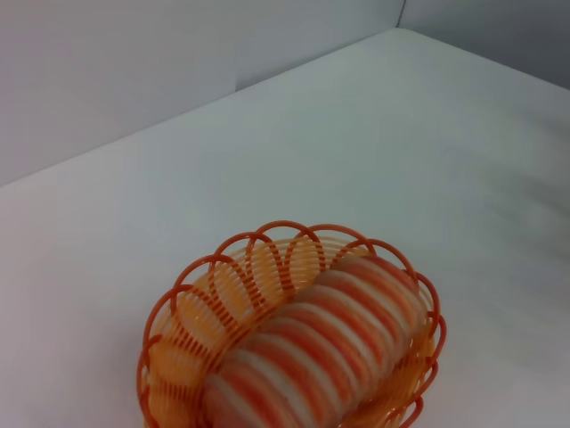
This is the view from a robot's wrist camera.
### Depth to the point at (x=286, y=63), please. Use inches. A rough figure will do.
It's 25 inches away.

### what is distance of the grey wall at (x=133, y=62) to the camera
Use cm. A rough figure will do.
Its depth is about 43 centimetres.

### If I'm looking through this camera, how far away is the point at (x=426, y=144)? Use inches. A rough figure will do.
Depth: 21 inches.

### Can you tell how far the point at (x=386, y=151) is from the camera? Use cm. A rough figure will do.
The point at (x=386, y=151) sits about 52 centimetres away.

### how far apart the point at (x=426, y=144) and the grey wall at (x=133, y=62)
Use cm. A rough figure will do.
Approximately 29 centimetres.

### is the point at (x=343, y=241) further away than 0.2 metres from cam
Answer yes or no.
Yes.

